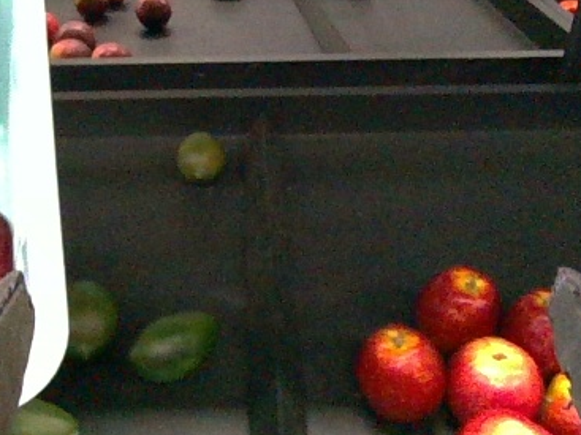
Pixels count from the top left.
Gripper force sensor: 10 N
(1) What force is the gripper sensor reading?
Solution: 10 N
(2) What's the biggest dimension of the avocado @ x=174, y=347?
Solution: ~85 mm
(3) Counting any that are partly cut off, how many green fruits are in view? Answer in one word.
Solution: Four
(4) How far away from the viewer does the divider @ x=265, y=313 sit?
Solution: ~643 mm
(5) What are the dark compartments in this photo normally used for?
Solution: They are used for holding and displaying fruit while keeping different kinds apart.
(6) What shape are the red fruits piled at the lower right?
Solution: They are roughly round.
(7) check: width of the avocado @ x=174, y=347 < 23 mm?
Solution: No
